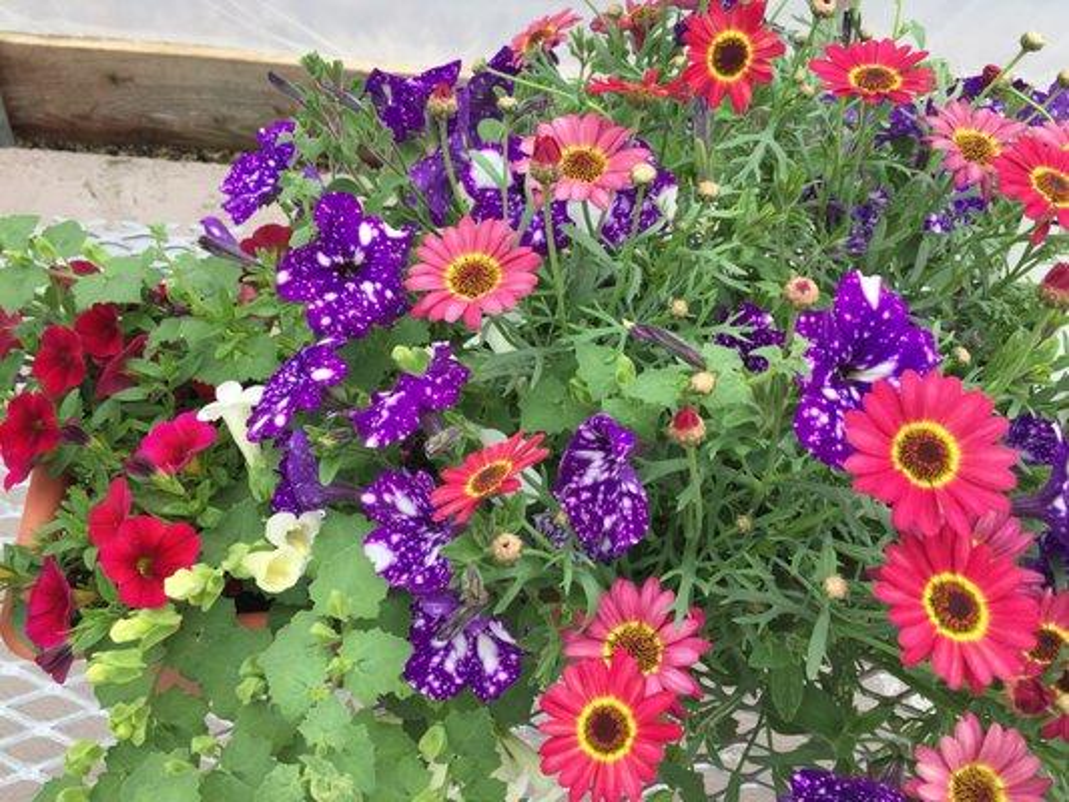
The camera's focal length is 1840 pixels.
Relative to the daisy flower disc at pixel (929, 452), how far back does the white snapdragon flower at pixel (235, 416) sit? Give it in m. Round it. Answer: That's about 0.15 meters.
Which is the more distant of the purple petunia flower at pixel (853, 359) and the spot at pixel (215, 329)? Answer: Probably the spot at pixel (215, 329).
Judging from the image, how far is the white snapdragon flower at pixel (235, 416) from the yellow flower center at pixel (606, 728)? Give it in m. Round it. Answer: 0.21 meters or so.
